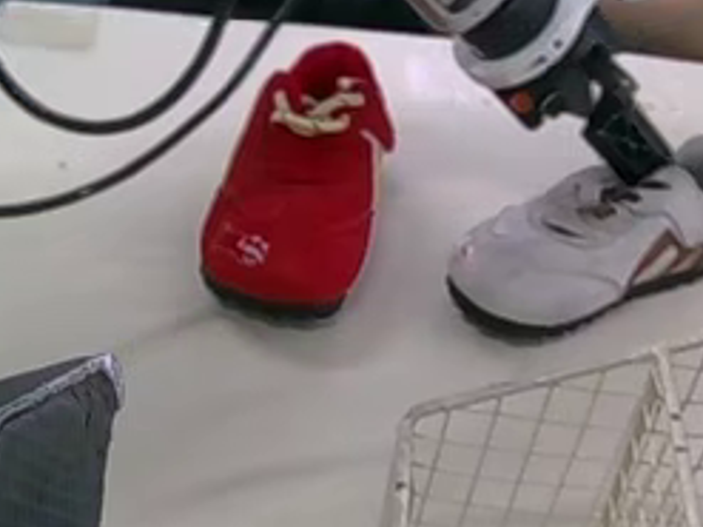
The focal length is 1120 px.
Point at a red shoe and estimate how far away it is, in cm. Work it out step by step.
Pixel: (286, 237)
Endpoints: (233, 155), (374, 202)
Apparent span = √((374 - 233)² + (202 - 155)²) = 149 px
True span ≈ 6.8 cm
Distance from the camera = focal length × true span / apparent span = 1120 × 6.8 / 149 = 51.1 cm
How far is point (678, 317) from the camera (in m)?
0.56
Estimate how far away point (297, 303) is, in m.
0.47
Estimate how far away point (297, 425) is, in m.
0.46
